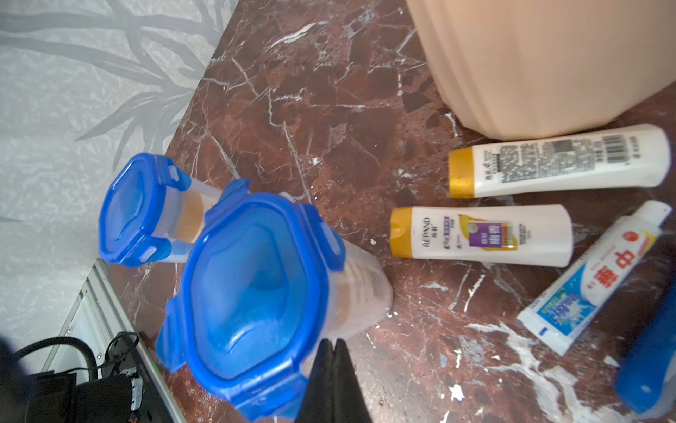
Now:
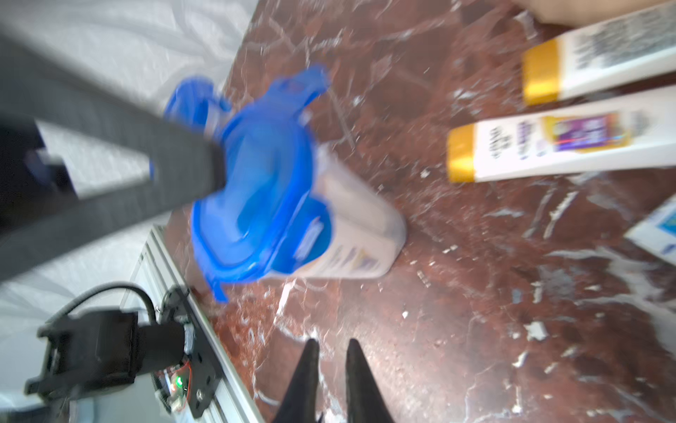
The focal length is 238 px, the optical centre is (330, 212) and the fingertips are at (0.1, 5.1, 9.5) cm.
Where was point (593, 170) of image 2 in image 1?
[495, 262]
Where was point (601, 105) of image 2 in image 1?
[500, 212]
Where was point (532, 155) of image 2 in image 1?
[453, 246]
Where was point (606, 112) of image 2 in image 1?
[502, 221]
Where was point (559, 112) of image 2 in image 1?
[472, 212]
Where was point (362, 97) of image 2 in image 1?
[320, 158]
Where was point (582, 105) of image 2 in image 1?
[488, 208]
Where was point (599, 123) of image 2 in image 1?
[498, 229]
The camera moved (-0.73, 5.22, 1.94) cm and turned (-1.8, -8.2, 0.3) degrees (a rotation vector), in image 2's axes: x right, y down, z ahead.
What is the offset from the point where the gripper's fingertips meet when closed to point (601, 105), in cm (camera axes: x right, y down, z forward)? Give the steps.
Match in image 1: (500, 212)
Lens distortion: small
Without the rotation = (500, 212) rotated by (1.8, 8.2, -0.3) degrees = (558, 203)
Disparity in y = 203 − 105 = 98 px
Pixels from centre = 203 − 212 = -9 px
Depth = (focal length × move down − pixels from centre × move ahead) ÷ disparity = (238 × 5.22 − (-9) × 1.94) ÷ 98 = (1242.36 − (-17.46)) ÷ 98 = 1259.82 ÷ 98 = 12.9 cm
Right of the camera ≈ 14.8 cm
Down from the camera ≈ -5.4 cm
Offset = (right, down, depth) − fingertips = (14.8, -5.4, 12.9) − (0.1, 5.1, 9.5) = (14.7, -10.5, 3.4) cm
If I closed now, would that point be between the fingertips? no
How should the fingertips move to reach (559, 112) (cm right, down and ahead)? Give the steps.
Match in image 1: (472, 212)
Lens distortion: small
Without the rotation = (472, 212) rotated by (1.8, 8.2, -0.3) degrees = (523, 203)
Disparity in y = 203 − 112 = 91 px
Pixels from centre = 203 − 212 = -9 px
Depth = (focal length × move down − pixels from centre × move ahead) ÷ disparity = (238 × 5.22 − (-9) × 1.94) ÷ 91 = (1242.36 − (-17.46)) ÷ 91 = 1259.82 ÷ 91 = 13.8 cm
Right of the camera ≈ 13.4 cm
Down from the camera ≈ -5.4 cm
Offset = (right, down, depth) − fingertips = (13.4, -5.4, 13.8) − (0.1, 5.1, 9.5) = (13.3, -10.5, 4.3) cm
If I closed now, would that point be between the fingertips? no
